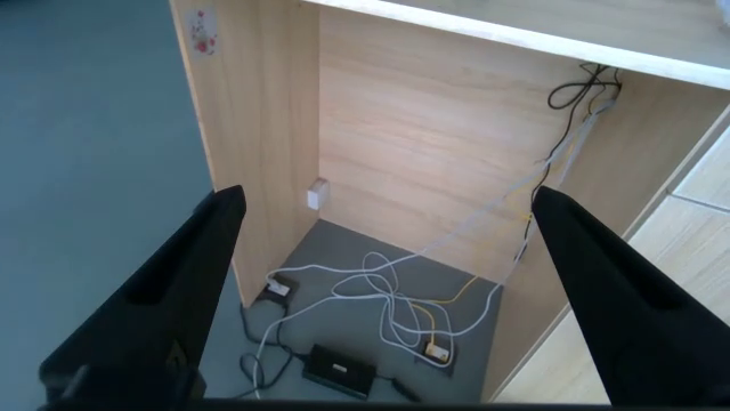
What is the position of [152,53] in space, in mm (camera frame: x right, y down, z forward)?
(-1230, -910, 2172)

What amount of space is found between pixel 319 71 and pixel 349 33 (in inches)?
5.63

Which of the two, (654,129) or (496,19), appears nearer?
(496,19)

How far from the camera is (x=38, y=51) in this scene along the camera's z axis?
7.021 ft

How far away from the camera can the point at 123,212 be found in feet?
4.65

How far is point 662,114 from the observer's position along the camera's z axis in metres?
0.58

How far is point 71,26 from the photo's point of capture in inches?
92.11

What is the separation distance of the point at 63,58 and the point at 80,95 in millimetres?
432

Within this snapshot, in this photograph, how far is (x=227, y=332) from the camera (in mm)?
1131

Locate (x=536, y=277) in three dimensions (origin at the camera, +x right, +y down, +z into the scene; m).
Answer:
(0.424, 0.167, 0.922)

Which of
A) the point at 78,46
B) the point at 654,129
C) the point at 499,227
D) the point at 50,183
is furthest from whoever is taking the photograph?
the point at 78,46

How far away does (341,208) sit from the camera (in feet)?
4.55

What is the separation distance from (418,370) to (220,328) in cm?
60.8

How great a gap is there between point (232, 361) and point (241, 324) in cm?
11.2

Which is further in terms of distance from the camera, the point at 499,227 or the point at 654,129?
the point at 499,227

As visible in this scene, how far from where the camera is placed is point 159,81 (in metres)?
2.00

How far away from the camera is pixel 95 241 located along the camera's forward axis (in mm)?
1322

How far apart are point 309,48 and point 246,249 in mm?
569

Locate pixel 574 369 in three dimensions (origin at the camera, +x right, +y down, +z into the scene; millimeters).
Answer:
(420, 318, 746)

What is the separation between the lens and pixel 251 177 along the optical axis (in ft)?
3.10

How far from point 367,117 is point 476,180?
375 mm

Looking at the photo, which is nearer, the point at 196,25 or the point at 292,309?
the point at 196,25

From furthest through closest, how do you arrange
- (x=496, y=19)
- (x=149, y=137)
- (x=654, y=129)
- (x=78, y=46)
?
(x=78, y=46) > (x=149, y=137) > (x=654, y=129) > (x=496, y=19)
